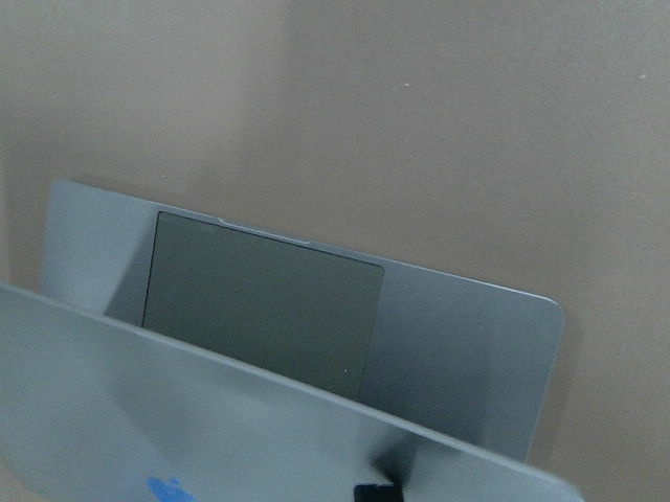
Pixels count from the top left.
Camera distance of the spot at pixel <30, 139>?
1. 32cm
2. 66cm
1.
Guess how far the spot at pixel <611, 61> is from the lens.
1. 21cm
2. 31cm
1.
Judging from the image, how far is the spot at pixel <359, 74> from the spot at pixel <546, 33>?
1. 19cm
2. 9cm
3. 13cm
2.
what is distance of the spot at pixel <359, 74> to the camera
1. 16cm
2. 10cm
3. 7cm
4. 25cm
4.
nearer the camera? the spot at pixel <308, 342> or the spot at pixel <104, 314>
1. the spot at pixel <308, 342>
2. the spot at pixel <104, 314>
1.
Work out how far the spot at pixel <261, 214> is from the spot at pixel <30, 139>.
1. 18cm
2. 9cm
1.
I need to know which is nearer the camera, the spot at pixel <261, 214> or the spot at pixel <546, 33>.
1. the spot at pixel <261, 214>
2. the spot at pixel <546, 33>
2.
